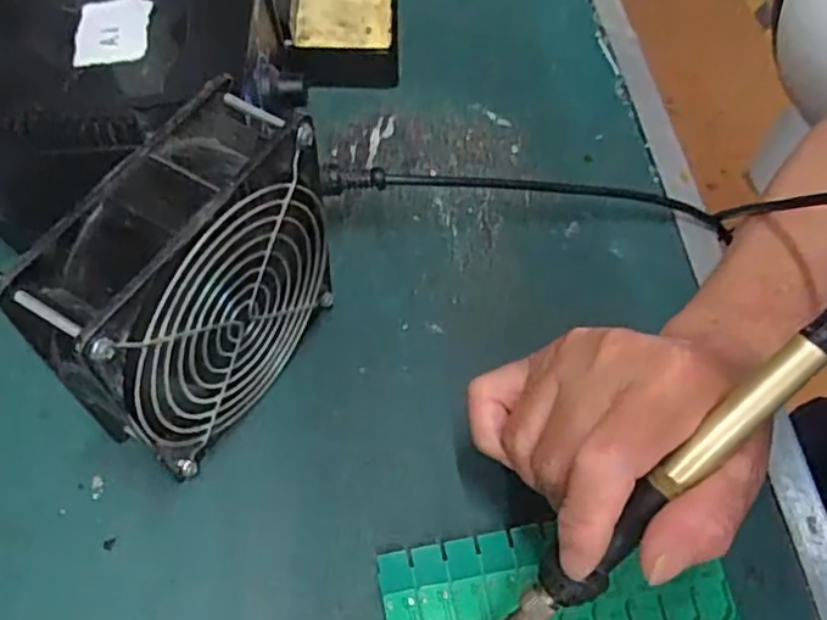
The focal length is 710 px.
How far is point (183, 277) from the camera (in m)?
0.259
